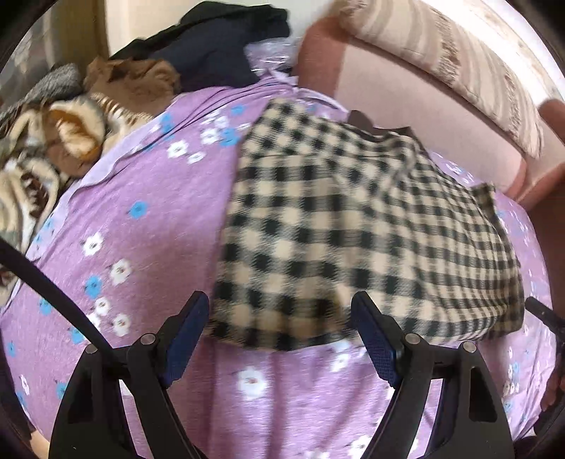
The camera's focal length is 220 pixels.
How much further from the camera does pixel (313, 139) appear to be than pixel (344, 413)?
Behind pixel (344, 413), at a greater camera distance, sits pixel (313, 139), by 4.6 inches.
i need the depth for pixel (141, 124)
The distance from the camera to pixel (141, 124) is 10.0 inches.
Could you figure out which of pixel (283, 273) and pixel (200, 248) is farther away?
Comparing pixel (283, 273) with pixel (200, 248), the object at greater depth is pixel (200, 248).
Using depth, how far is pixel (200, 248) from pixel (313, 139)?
The straight-line distance between pixel (200, 248) and pixel (313, 139) is 7.2 inches.
